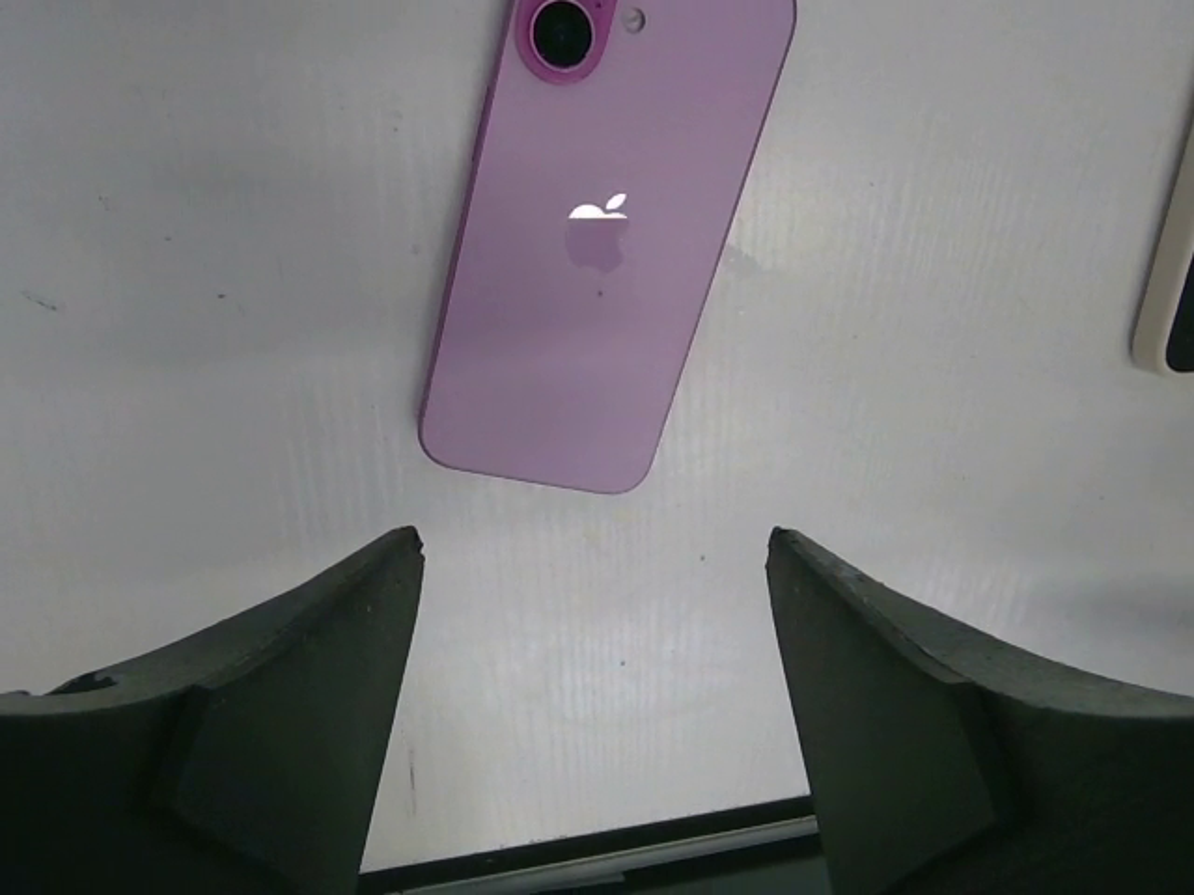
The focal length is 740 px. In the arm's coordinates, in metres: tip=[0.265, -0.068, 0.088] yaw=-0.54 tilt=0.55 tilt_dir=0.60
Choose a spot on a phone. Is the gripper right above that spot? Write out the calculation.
Phone: pixel (624, 116)
Where the gripper would land: (534, 427)
Offset right in the picture ~ 0.026 m
Offset up in the picture ~ 0.083 m
Picture right, in the arm's axes = (cos(yaw), sin(yaw)) = (cos(-0.54), sin(-0.54)) = (0.858, -0.514)
Picture up, in the arm's axes = (-sin(yaw), cos(yaw)) = (0.514, 0.858)
Move = offset right * picture right + offset up * picture up = 0.026 * (0.858, -0.514) + 0.083 * (0.514, 0.858) = (0.065, 0.058) m
New position = tip + move = (0.265, -0.068) + (0.065, 0.058) = (0.330, -0.010) m
Distance to move = sqrt(0.065**2 + 0.058**2) = 0.087 m
Lined up (within 0.02 m)? 0.087 >= 0.02, so no
